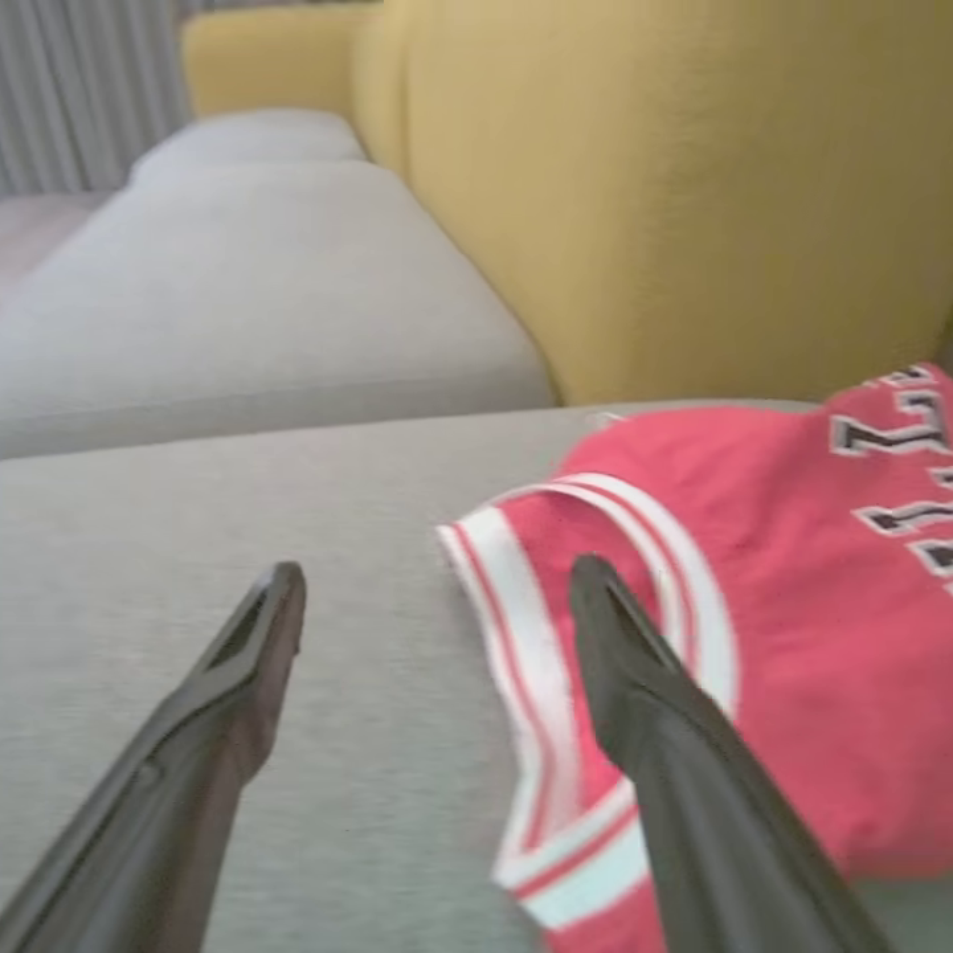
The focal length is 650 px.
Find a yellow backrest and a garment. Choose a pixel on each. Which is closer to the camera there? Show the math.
Yellow backrest: at (704, 200), depth ≈ 45.0 cm
Garment: at (876, 637), depth ≈ 17.1 cm
Depths: 17.1 < 45.0
Closer to the camera: garment
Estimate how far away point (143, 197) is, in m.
1.060
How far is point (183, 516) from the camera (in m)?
0.306
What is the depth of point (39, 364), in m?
0.536
